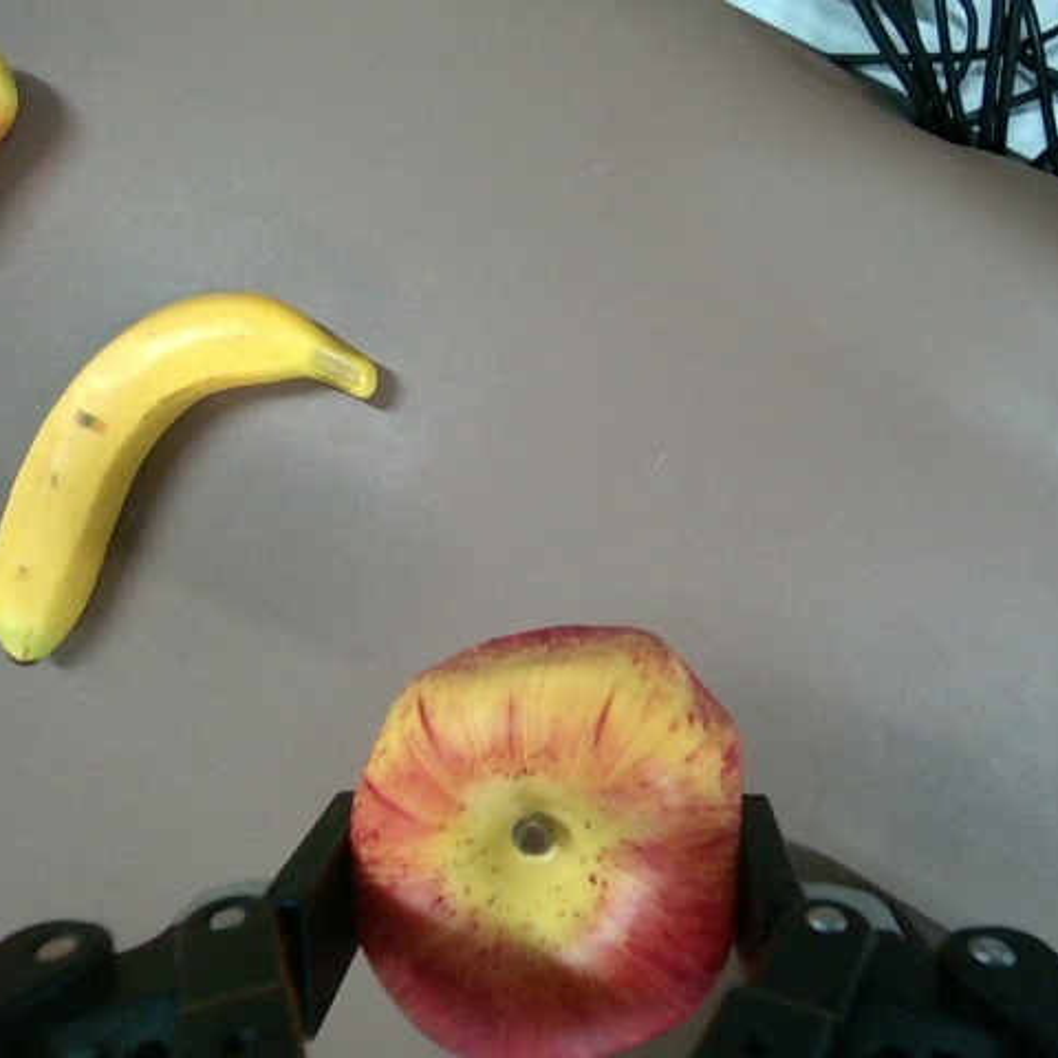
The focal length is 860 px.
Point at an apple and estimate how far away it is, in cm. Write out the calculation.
Pixel: (545, 805)
Endpoints: (351, 841), (737, 841)
Span in the image = 737 − 351 = 386 px
Physical span ≈ 6.1 cm
Depth = focal length × physical span / span in the image = 860 × 6.1 / 386 = 13.6 cm
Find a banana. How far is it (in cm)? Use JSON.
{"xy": [197, 347], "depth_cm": 33.7}
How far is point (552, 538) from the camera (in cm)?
37.1
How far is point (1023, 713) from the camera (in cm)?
37.2
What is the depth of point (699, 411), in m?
0.37
